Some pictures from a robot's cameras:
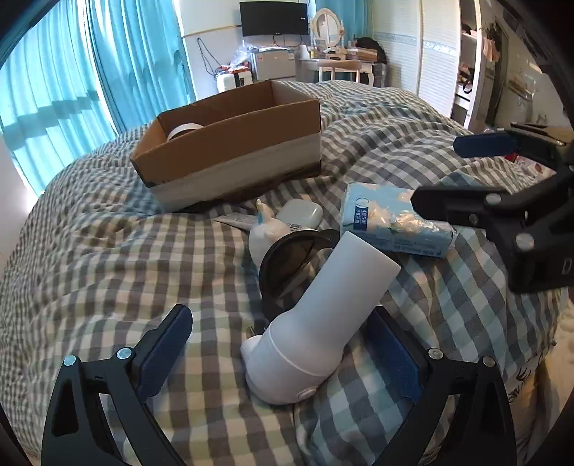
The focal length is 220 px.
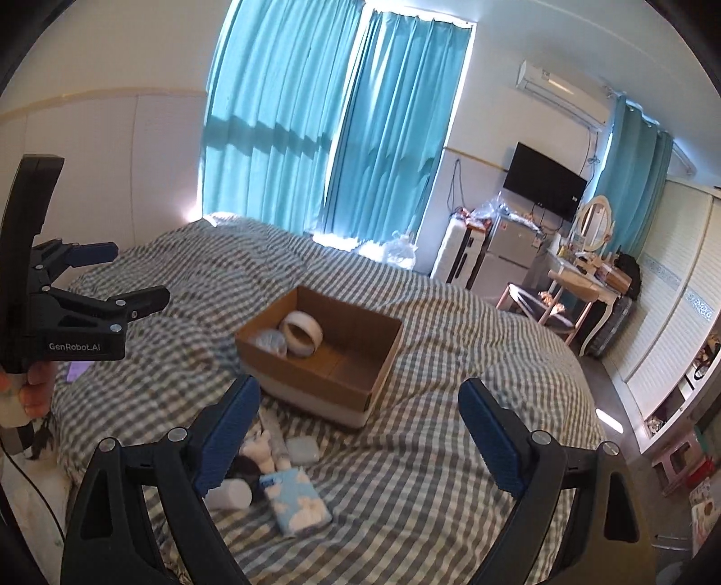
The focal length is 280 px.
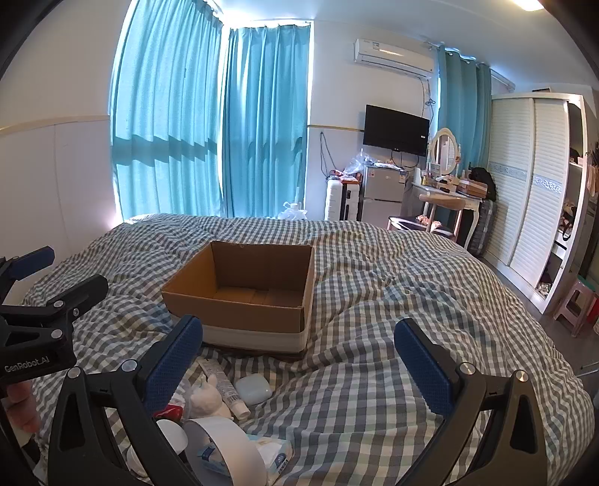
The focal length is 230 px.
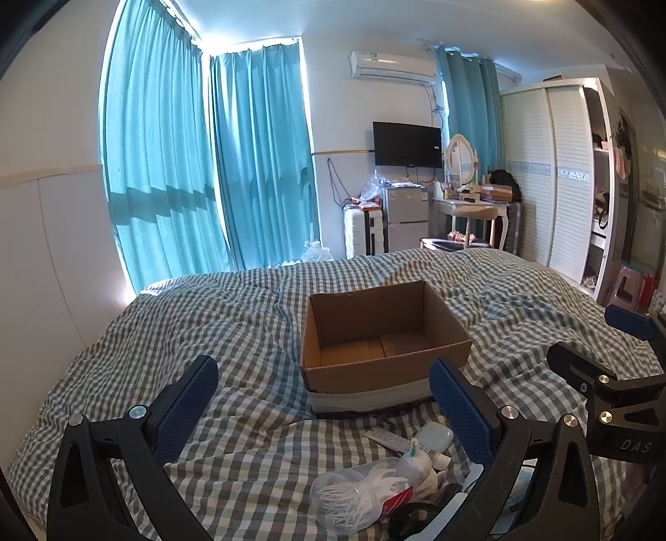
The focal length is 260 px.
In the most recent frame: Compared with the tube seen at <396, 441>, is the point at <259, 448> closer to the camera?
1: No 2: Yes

2

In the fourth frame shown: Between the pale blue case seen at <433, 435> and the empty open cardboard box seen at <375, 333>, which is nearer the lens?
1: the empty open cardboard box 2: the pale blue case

2

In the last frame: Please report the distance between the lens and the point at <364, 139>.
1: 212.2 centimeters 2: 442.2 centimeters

1

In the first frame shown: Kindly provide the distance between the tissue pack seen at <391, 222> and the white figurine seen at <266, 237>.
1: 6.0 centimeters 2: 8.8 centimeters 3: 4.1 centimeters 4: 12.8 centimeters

2

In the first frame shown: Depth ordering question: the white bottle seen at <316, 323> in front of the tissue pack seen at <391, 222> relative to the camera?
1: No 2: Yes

2

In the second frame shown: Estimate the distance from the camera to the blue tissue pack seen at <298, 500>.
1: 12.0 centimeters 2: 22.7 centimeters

2

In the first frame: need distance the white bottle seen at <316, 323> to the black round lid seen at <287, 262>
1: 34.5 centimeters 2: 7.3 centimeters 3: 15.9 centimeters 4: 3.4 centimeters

2

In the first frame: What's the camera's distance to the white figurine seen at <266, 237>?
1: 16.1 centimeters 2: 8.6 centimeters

1

